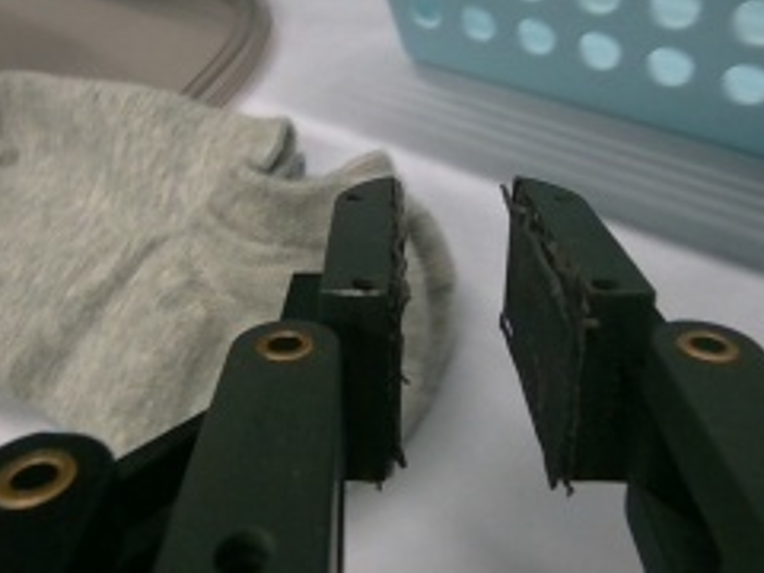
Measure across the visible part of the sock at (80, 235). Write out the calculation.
Real size ≈ 7.9 cm
Opposite edges: (3, 390), (153, 91)
Apparent size = √((153 - 3)² + (390 - 91)²) = 335 px
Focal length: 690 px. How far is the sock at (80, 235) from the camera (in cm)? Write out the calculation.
Distance from the camera = focal length · real size / apparent size = 690 · 7.9 / 335 = 16.3 cm
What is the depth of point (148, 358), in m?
0.13
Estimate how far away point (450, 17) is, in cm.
16.7
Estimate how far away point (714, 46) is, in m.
0.13
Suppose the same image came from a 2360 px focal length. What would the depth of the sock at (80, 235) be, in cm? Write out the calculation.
Distance from the camera = focal length · real size / apparent size = 2360 · 7.9 / 335 = 55.7 cm
